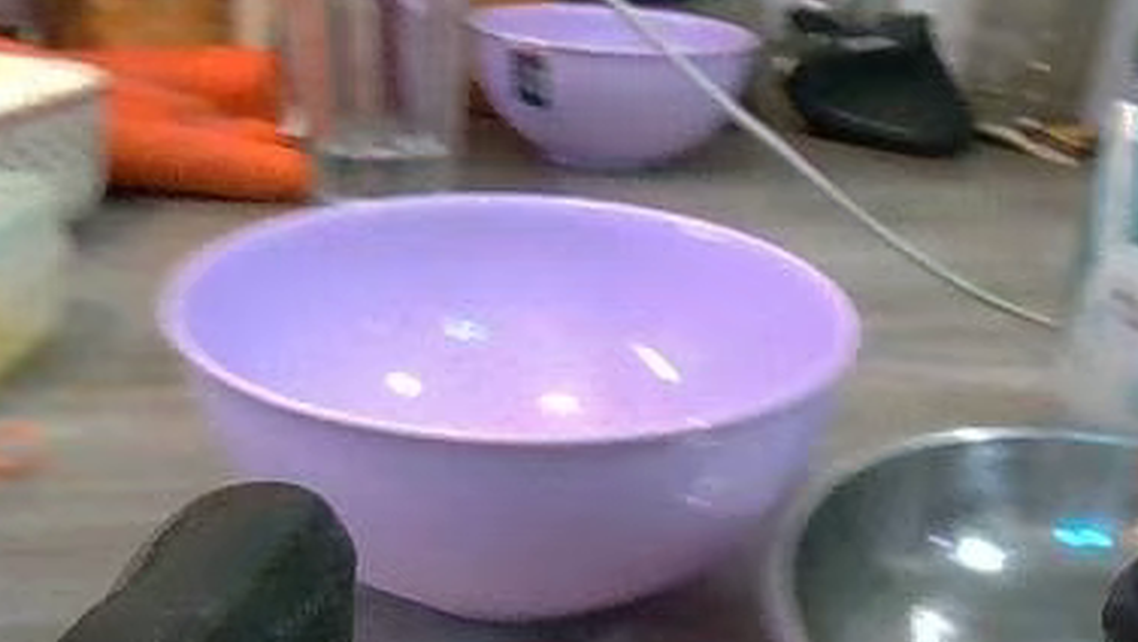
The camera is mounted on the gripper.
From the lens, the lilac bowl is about 0.311 m away.
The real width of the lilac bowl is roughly 0.118 m.
